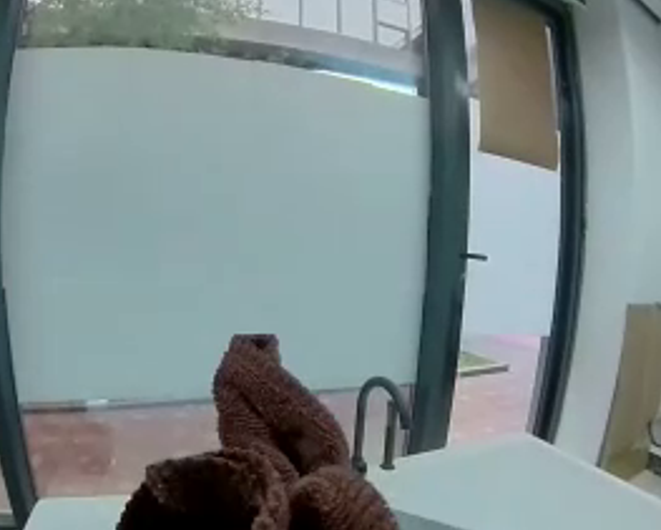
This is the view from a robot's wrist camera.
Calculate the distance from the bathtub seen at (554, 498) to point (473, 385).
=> Somewhere around 0.98 m.
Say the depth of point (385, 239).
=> 1.48 m.
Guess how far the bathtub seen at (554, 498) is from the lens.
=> Somewhere near 0.79 m.
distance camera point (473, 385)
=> Depth: 1.77 m.
